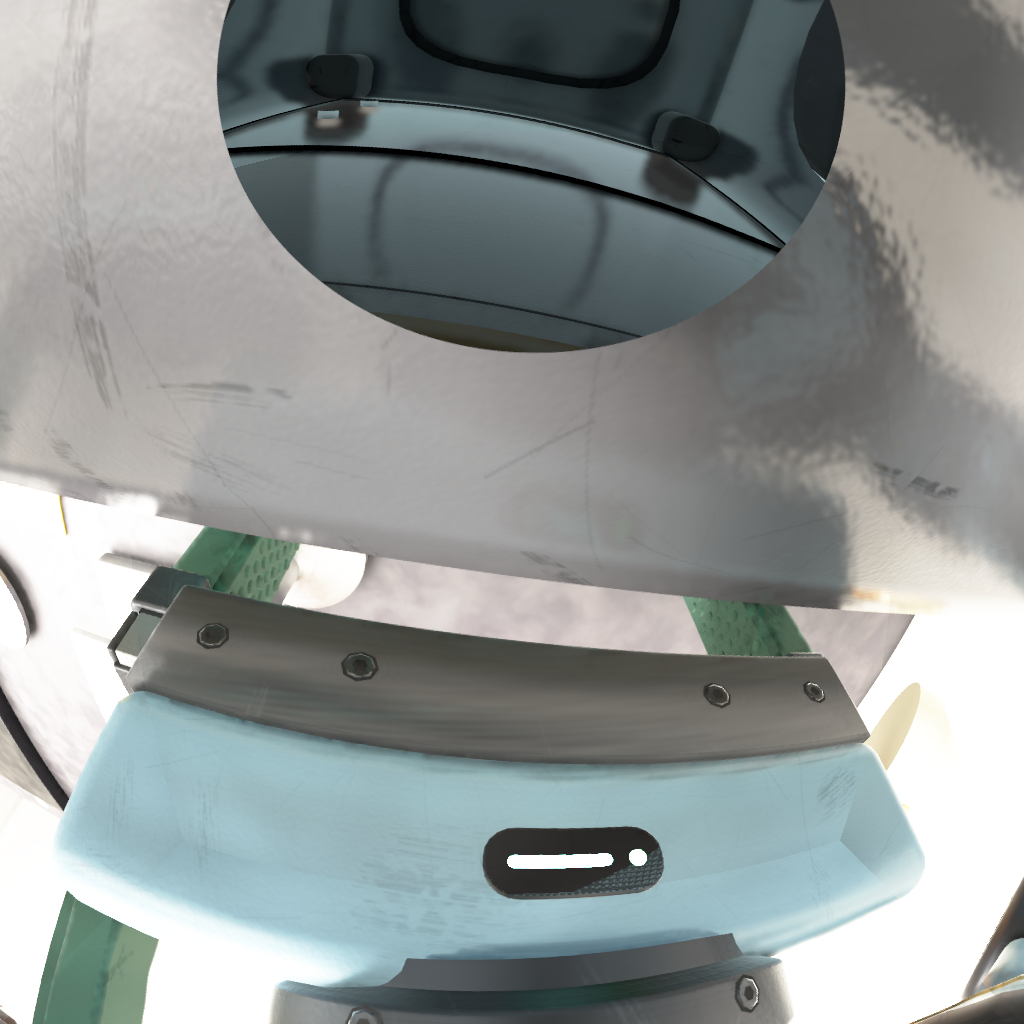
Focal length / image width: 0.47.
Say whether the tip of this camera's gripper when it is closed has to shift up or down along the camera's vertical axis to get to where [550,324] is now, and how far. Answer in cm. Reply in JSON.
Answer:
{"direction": "up", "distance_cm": 2.2}

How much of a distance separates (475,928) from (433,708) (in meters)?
0.027

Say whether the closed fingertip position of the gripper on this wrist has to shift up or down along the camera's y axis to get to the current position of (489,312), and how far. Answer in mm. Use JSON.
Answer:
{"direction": "up", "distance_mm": 23}

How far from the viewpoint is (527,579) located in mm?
396

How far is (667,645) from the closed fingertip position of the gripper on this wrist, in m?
0.350

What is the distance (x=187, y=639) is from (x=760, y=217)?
0.288 metres

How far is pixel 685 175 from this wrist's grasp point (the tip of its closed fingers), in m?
0.259

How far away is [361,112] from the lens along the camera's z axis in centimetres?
22.2

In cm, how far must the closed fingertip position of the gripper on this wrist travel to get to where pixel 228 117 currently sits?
26.4

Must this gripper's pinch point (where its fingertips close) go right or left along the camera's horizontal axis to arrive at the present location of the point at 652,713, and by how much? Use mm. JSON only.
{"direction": "right", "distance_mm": 21}

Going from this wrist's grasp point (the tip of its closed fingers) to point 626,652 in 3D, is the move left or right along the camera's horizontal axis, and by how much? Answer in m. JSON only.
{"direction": "right", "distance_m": 0.019}

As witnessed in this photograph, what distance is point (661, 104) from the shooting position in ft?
0.991

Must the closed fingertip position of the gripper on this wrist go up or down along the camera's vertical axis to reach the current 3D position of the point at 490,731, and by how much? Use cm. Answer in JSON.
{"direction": "down", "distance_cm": 3.3}

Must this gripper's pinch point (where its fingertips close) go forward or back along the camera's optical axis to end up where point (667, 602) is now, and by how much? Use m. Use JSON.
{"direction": "forward", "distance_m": 0.264}

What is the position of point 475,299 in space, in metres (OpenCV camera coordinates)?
(-0.006, -0.034, 0.072)

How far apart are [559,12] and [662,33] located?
86mm

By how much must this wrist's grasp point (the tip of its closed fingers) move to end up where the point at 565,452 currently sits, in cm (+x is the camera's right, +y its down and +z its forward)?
(0.5, 0.4, -12.9)

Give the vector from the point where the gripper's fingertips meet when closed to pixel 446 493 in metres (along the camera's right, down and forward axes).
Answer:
(-0.001, 0.006, -0.127)

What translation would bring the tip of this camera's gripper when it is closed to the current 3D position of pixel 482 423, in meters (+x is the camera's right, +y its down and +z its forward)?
(0.001, 0.003, -0.131)

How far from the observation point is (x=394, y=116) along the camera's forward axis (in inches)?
8.52
